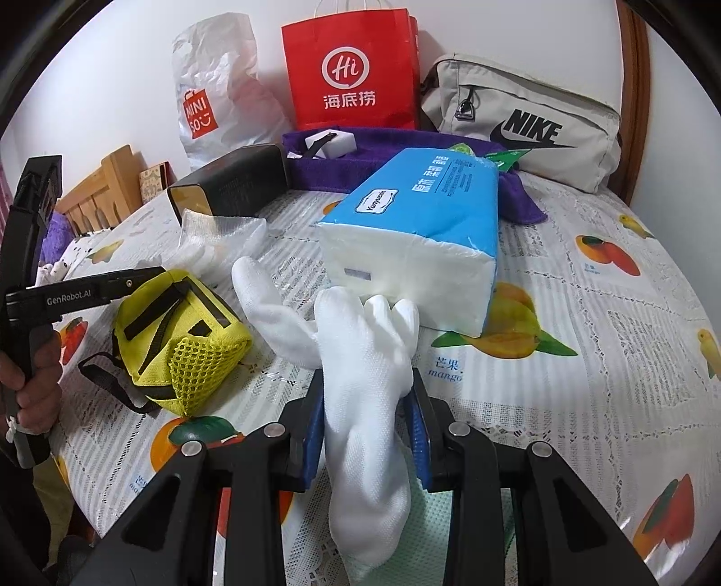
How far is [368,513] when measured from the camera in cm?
7.0

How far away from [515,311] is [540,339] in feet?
0.079

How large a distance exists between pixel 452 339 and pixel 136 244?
385 mm

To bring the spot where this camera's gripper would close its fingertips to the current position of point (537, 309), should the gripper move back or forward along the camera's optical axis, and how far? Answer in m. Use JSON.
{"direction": "forward", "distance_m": 0.024}

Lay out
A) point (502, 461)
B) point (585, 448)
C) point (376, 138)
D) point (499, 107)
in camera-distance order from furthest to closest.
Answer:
point (376, 138), point (499, 107), point (585, 448), point (502, 461)

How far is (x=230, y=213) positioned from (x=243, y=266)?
0.501 ft

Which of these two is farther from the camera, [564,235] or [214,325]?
[564,235]

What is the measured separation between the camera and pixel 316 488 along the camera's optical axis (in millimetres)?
94

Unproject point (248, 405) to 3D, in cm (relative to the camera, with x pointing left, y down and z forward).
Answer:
(5.8, 4.8, 12.1)

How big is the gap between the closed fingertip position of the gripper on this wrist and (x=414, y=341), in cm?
2.9

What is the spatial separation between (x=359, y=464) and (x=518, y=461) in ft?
0.162

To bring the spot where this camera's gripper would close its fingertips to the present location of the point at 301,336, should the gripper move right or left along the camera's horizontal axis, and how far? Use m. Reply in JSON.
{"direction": "left", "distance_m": 0.029}

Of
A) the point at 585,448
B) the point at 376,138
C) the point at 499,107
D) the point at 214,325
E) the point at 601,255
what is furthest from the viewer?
the point at 376,138

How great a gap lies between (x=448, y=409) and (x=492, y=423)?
0.038 meters

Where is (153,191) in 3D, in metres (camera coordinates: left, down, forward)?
(0.722, -0.389, 0.674)

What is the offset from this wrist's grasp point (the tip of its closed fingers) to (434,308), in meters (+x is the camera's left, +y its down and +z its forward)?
(-0.033, -0.035, 0.009)

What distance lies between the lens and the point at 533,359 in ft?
0.420

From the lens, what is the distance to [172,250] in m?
0.239

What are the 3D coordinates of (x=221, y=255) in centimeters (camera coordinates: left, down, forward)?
(12.3, -4.3, 20.9)

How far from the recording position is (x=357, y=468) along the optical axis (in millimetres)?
78

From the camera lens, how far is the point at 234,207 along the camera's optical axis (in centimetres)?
23.8

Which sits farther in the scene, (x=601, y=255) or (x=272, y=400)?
(x=601, y=255)

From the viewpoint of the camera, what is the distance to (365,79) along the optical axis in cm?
35.7

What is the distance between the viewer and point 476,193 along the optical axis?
0.139 m

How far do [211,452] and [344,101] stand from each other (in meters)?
0.526

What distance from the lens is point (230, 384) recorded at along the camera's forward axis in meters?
0.129

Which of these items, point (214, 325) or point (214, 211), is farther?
point (214, 211)
